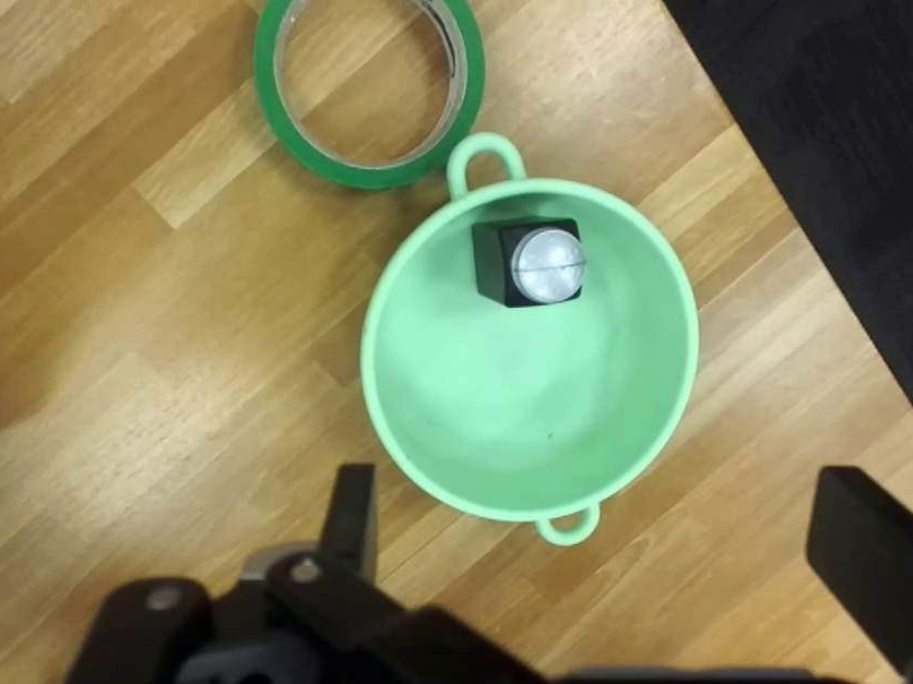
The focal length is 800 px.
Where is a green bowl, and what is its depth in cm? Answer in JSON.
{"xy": [524, 396], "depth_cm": 41.6}
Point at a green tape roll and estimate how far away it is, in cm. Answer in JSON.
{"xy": [399, 172], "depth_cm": 35.3}
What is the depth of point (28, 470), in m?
0.382
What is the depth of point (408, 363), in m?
0.398
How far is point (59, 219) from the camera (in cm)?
35.6
